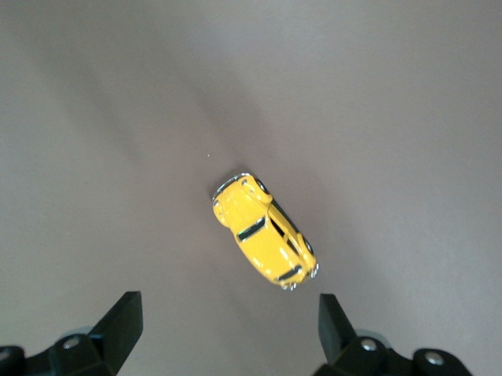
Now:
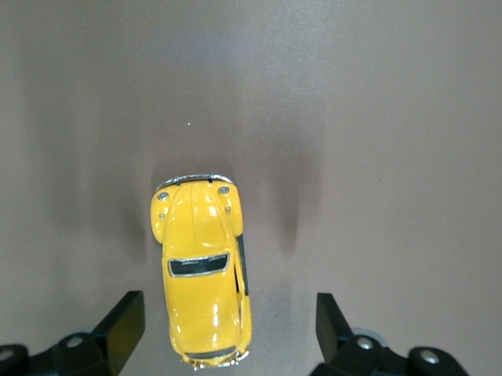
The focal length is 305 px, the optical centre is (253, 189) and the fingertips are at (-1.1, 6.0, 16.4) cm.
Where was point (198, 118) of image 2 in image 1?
[212, 149]
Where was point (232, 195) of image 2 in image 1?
[250, 181]
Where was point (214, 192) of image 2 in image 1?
[240, 186]
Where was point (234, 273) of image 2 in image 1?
[273, 224]
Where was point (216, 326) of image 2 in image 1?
[282, 256]
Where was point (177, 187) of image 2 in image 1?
[221, 194]
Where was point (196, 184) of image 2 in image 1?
[229, 187]
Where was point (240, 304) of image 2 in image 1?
[290, 240]
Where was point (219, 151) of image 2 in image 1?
[233, 160]
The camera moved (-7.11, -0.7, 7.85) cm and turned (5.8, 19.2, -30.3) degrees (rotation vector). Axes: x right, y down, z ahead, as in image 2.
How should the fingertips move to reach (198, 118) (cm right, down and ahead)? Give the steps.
In image 1: (212, 149)
Lens distortion: small
Without the rotation = (212, 149) rotated by (-5.8, -19.2, 30.3) degrees = (126, 132)
Shift in x = 126 - 198 = -72 px
Pixels from centre = 126 - 253 = -127 px
Depth = (focal length * move right - pixels from centre * move ahead) / shift = (305 * (-7.11) - (-127) * 7.85) / (-72) = (-2168.55 - (-996.95)) / (-72) = -1171.6 / (-72) = 16.3 cm
Right of the camera = (x - centre x) * depth / focal length = (198 - 253) * 16.3 / 305 = -2.9 cm
Down from the camera = (y - centre y) * depth / focal length = (118 - 189) * 16.3 / 305 = -3.8 cm
Offset = (right, down, depth) - fingertips = (-2.9, -3.8, 16.3) - (-1.1, 6.0, 16.4) = (-1.8, -9.8, -0.1) cm
Between the fingers? no
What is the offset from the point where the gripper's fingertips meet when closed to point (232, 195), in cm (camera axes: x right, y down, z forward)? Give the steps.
In image 1: (250, 181)
Lens distortion: small
Without the rotation = (250, 181) rotated by (-5.8, -19.2, 30.3) degrees = (145, 183)
Shift in x = 145 - 232 = -87 px
Pixels from centre = 145 - 253 = -108 px
Depth = (focal length * move right - pixels from centre * move ahead) / shift = (305 * (-7.11) - (-108) * 7.85) / (-87) = (-2168.55 - (-847.8)) / (-87) = -1320.75 / (-87) = 15.2 cm
Right of the camera = (x - centre x) * depth / focal length = (232 - 253) * 15.2 / 305 = -1.0 cm
Down from the camera = (y - centre y) * depth / focal length = (195 - 189) * 15.2 / 305 = 0.3 cm
Offset = (right, down, depth) - fingertips = (-1.0, 0.3, 15.2) - (-1.1, 6.0, 16.4) = (0.1, -5.7, -1.2) cm
Between the fingers? no
